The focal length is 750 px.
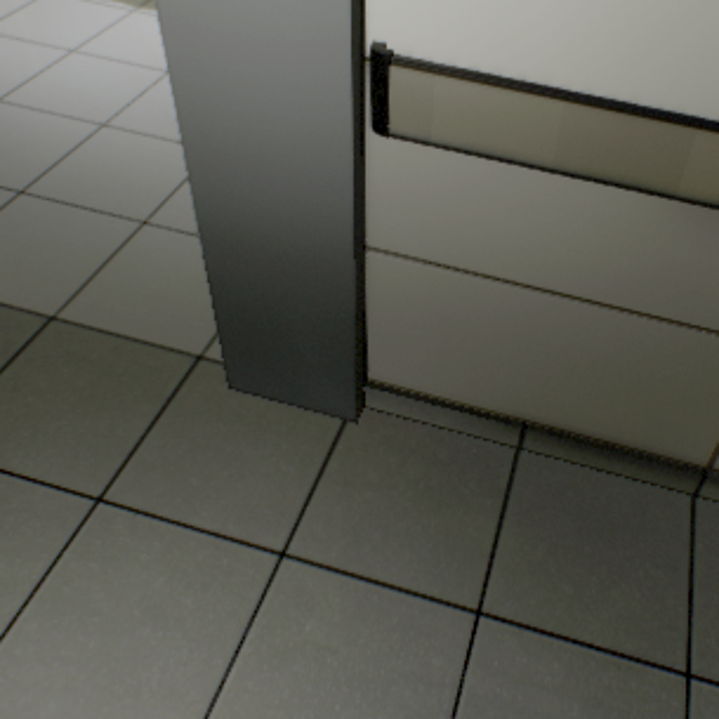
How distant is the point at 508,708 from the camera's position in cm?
176

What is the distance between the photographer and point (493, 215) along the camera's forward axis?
1622 mm

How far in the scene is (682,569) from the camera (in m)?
1.93

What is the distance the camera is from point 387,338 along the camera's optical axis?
2054 millimetres

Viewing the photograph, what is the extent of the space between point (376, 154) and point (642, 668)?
1326mm

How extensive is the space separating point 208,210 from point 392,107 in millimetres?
571

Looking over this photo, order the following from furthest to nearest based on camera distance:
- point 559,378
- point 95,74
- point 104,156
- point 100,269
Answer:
point 95,74, point 104,156, point 100,269, point 559,378

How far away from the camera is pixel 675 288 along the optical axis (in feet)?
5.21

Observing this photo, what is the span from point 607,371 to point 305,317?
0.78 metres

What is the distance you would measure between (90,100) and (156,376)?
1.66 m

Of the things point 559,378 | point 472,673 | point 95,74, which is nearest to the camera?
point 472,673

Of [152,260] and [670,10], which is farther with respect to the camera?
[152,260]

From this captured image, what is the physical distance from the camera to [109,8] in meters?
4.00

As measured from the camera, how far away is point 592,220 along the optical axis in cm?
153

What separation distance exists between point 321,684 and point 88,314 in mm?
1371

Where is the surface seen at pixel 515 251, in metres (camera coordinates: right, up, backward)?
(0.36, 0.25, -1.67)

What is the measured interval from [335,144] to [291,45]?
0.22m

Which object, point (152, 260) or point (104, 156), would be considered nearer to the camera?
point (152, 260)

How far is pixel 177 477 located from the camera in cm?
216

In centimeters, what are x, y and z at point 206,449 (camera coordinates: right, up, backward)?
(-40, -22, -222)

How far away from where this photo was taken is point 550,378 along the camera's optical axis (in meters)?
1.94

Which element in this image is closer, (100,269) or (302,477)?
(302,477)

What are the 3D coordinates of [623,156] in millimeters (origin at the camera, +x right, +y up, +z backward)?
(505, 388, -1345)
